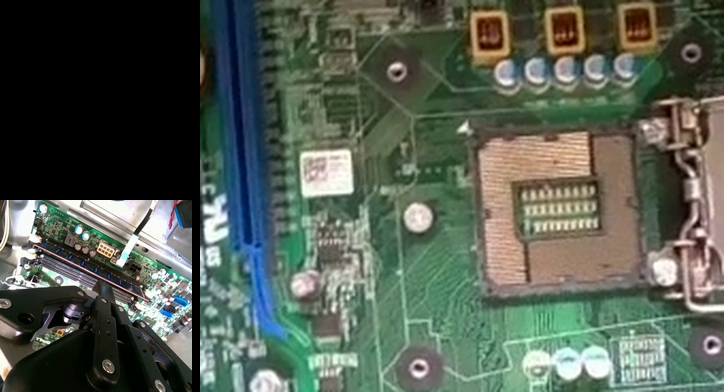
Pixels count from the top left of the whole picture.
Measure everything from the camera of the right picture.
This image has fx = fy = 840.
1. Tell me the width of the square chip socket at pixel x=561, y=208 in the real world. (Unit: mm) Roughly is fine. Don't use digits.
forty millimetres
2. How far does the camera sit from the square chip socket at pixel x=561, y=208? (Unit: mm) Roughly is fine. Don't use digits.
two hundred fourteen millimetres
3. What distance is there between the square chip socket at pixel x=561, y=208 and the green motherboard at pixel x=373, y=276? (Unit: mm) Roughly is fine. Don't use digits.
fifty-one millimetres
